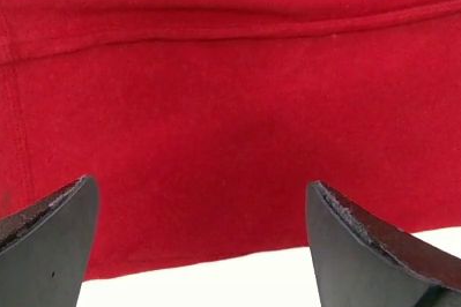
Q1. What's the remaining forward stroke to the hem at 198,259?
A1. 0.048 meters

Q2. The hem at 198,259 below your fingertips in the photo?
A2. yes

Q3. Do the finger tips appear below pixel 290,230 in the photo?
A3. no

